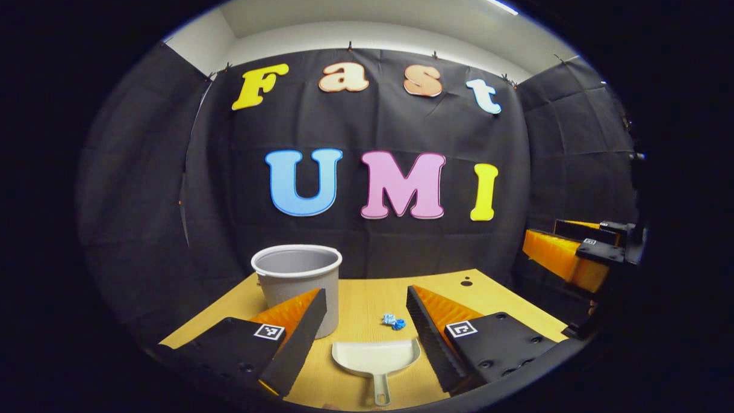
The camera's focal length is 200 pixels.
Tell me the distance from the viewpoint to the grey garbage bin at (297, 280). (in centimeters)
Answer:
32.7 centimeters.
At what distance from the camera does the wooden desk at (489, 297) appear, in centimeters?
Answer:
51.6 centimeters.
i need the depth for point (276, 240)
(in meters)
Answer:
0.731 meters.
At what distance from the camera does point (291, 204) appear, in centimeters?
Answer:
71.7 centimeters.
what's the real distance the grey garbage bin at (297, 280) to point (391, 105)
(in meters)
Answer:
0.779 meters.
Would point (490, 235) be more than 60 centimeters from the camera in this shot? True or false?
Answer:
True.
